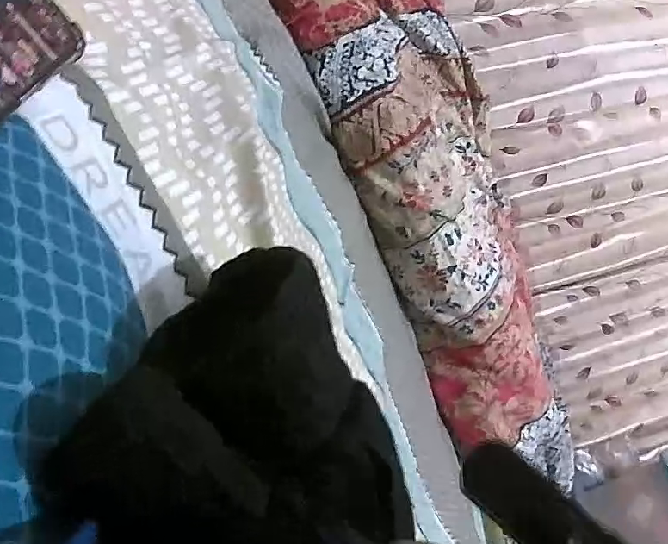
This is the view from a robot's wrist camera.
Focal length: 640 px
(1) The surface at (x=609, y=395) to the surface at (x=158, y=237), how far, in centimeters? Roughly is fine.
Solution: It's about 163 centimeters.
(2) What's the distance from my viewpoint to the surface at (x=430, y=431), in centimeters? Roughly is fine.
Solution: Around 76 centimeters.
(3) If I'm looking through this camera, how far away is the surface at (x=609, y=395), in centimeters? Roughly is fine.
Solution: Roughly 161 centimeters.
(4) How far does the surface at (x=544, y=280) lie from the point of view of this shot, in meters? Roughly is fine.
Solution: Close to 1.53 meters.
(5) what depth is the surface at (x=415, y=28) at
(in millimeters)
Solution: It's roughly 939 millimeters from the lens.
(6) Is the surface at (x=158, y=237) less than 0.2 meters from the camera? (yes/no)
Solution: no
